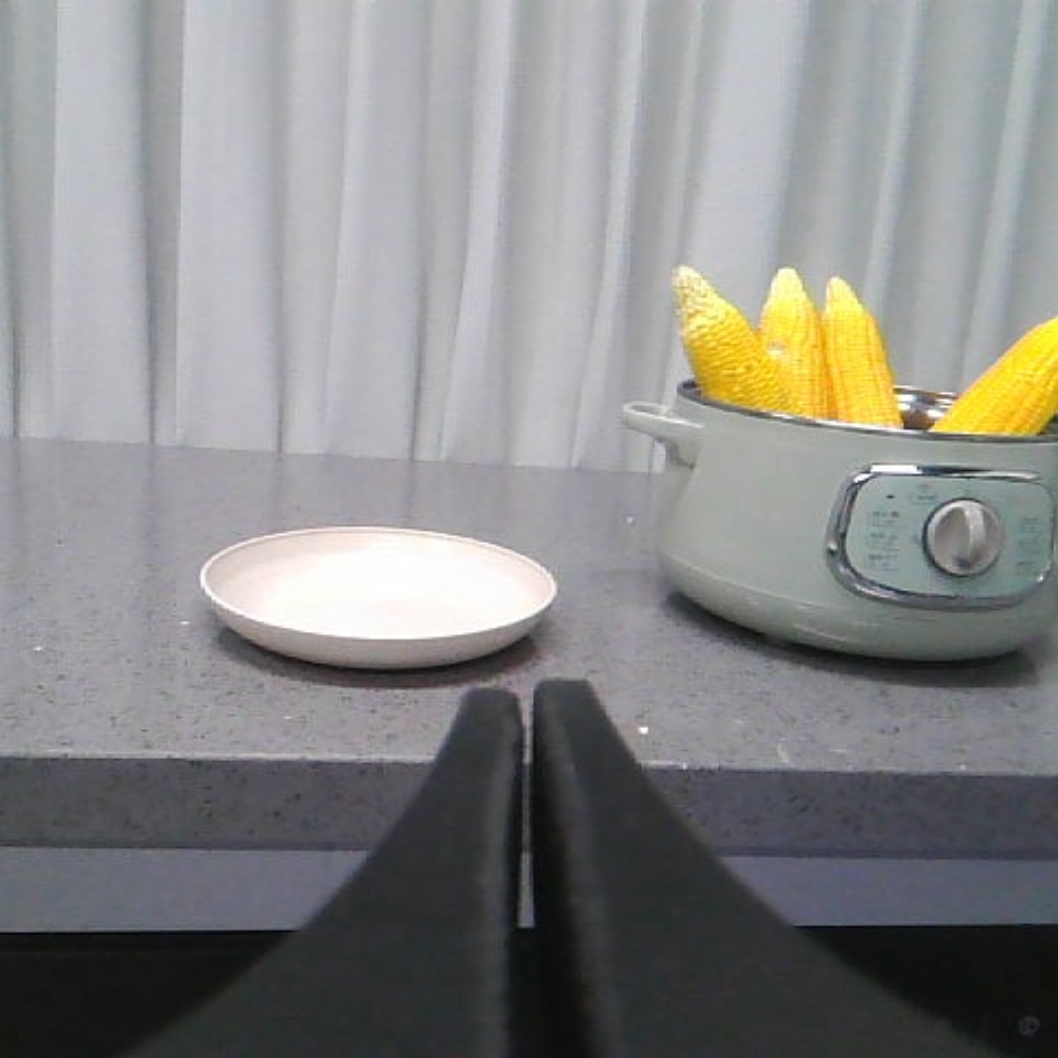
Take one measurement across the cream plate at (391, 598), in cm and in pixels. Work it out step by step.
Actual span ≈ 18.1 cm
Endpoints: (210, 598), (552, 598)
Span in pixels = 552 − 210 = 342 px
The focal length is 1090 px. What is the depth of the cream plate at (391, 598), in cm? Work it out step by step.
Distance = focal length × actual span ÷ span in pixels = 1090 × 18.1 ÷ 342 = 57.7 cm
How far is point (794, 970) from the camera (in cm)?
6.7
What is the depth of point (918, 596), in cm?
55.5
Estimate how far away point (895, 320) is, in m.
1.073
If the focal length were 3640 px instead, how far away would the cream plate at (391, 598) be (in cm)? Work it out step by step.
Distance = focal length × actual span ÷ span in pixels = 3640 × 18.1 ÷ 342 = 192.6 cm
